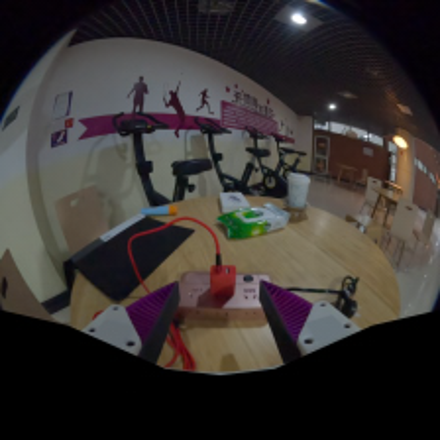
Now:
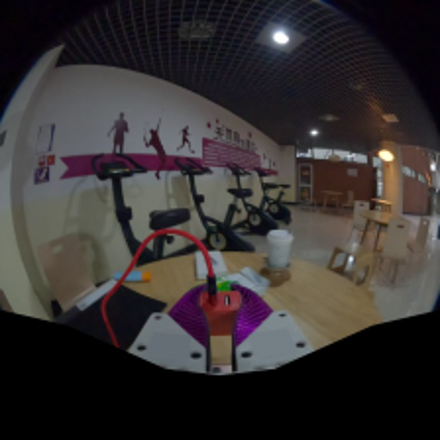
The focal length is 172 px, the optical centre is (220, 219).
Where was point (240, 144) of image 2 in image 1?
[258, 109]
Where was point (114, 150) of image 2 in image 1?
[134, 110]
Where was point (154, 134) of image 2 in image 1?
[173, 95]
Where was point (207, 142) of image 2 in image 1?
[225, 105]
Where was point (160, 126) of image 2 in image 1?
[179, 88]
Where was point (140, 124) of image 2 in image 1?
[160, 86]
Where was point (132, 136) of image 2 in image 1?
[152, 97]
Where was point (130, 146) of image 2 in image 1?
[150, 106]
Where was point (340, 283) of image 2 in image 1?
[352, 230]
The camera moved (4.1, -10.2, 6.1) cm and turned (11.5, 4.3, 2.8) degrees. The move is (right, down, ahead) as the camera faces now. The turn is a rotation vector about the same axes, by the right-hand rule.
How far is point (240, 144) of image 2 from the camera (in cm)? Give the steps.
Match in image 1: (258, 109)
Lens distortion: too large to triangulate
Depth: about 377.6 cm
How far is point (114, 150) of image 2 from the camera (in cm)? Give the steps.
Match in image 1: (134, 110)
Lens distortion: too large to triangulate
Depth: about 153.8 cm
